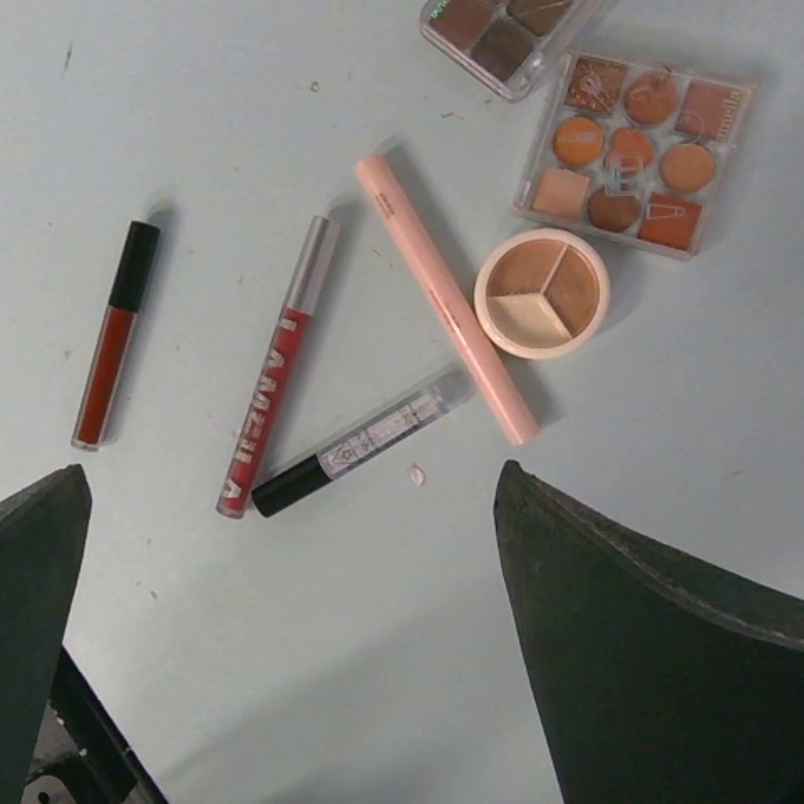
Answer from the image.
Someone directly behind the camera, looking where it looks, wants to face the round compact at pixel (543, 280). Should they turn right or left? right
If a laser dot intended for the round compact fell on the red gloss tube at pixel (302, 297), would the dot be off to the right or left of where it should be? left
